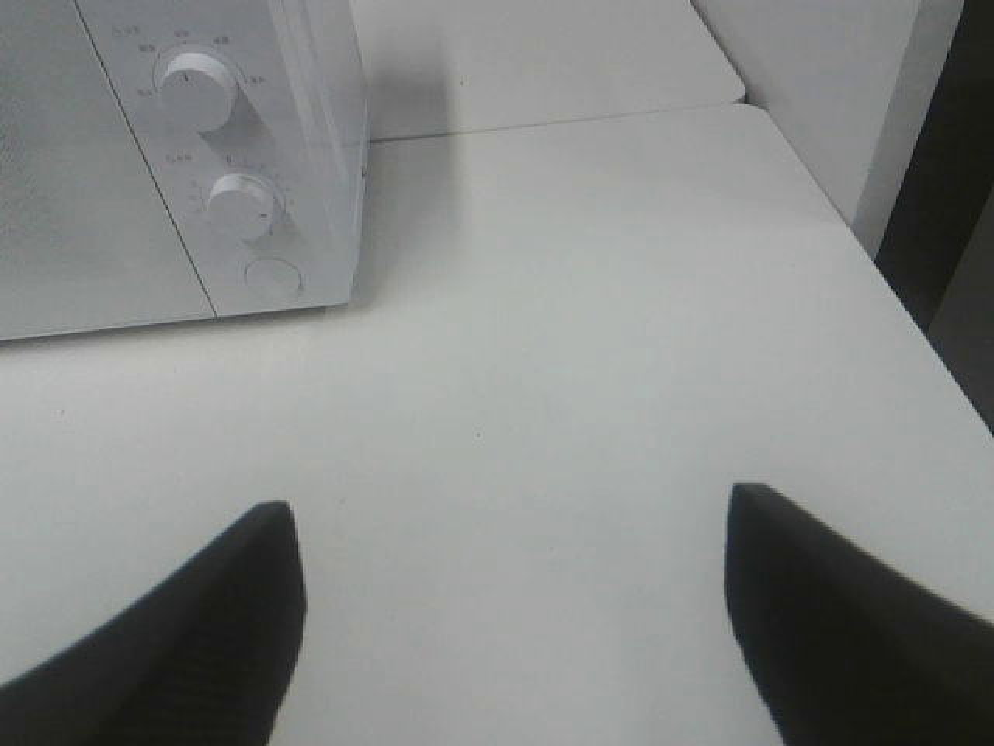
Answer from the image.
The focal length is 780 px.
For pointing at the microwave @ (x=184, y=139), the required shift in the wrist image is up.
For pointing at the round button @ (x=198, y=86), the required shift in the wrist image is up.
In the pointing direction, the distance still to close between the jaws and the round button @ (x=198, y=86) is 31.0cm.
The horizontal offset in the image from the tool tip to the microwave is 16.1cm to the left.
